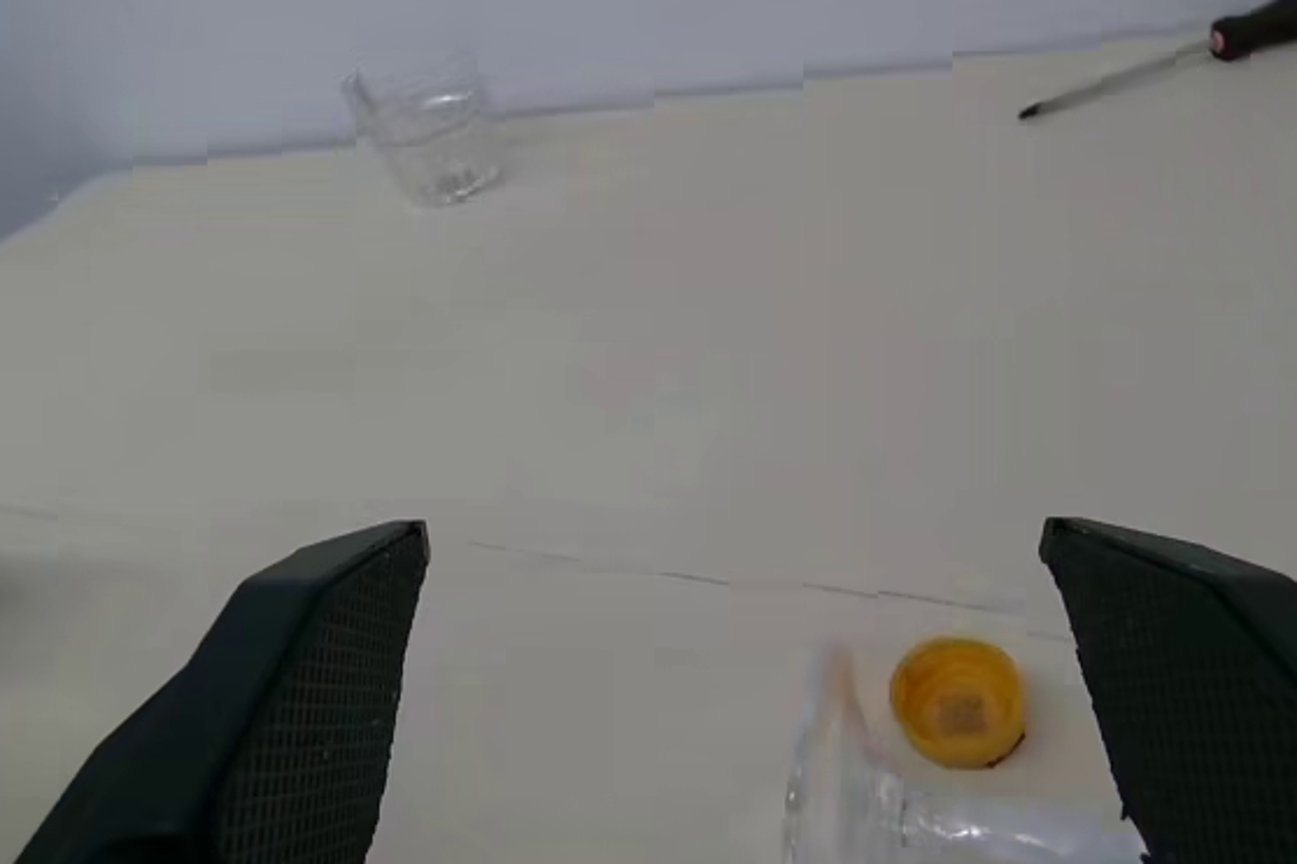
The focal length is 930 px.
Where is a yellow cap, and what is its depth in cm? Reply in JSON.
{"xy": [958, 688], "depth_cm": 22.8}
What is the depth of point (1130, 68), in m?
0.464
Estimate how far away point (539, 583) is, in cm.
30.6
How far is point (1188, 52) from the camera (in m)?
0.461
